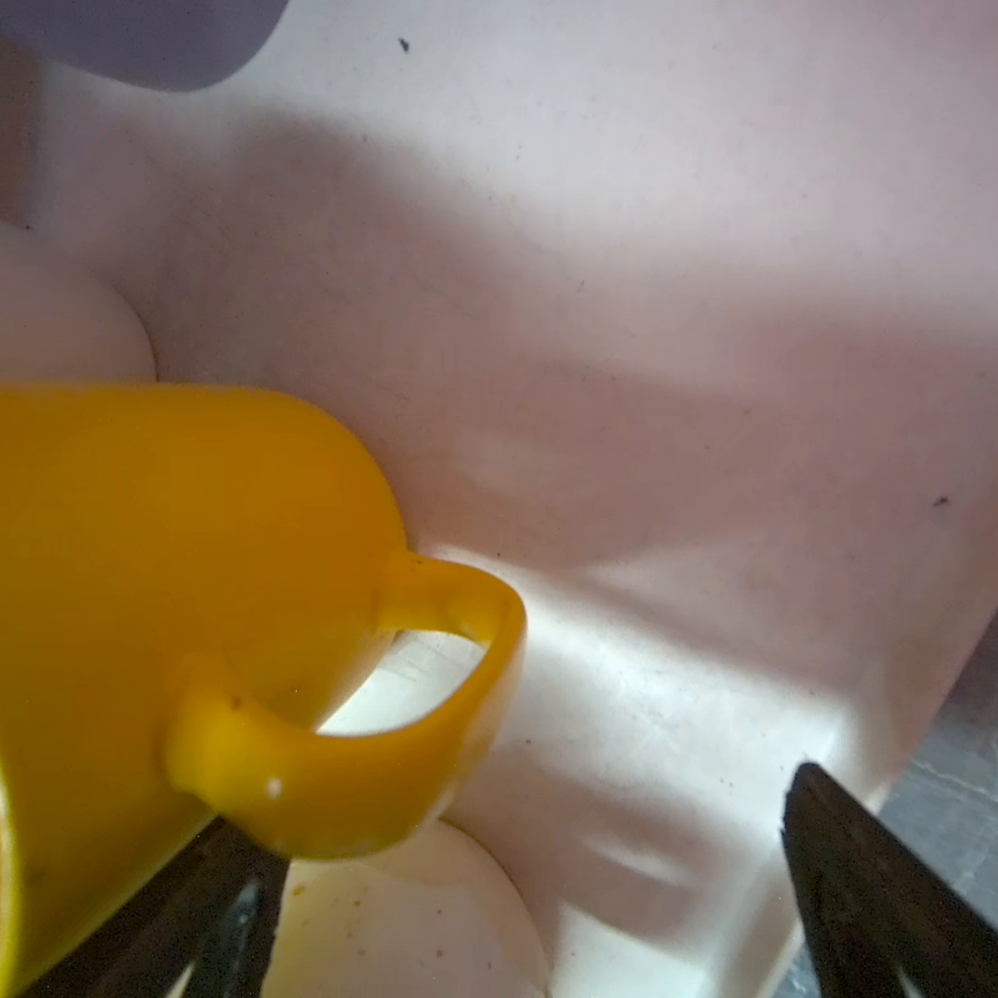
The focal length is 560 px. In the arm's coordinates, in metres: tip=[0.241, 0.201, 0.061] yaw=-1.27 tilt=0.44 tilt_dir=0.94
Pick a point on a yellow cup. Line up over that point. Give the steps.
Yellow cup: at (73, 594)
Where the gripper would land: (588, 681)
Offset right in the picture ≈ -0.044 m
Offset up in the picture ≈ 0.042 m
Picture right, in the arm's axes = (cos(yaw), sin(yaw)) = (cos(-1.27), sin(-1.27)) = (0.296, -0.955)
Picture up, in the arm's axes = (-sin(yaw), cos(yaw)) = (0.955, 0.296)
Move = offset right × picture right + offset up × picture up = -0.044 × (0.296, -0.955) + 0.042 × (0.955, 0.296) = (0.027, 0.054) m
Goal = tip + move = (0.241, 0.201) + (0.027, 0.054) = (0.268, 0.255) m
Length of the move = √(0.027² + 0.054²) = 0.060 m
Lined up before moving (within 0.02 m)? 0.060 ≥ 0.02, so no
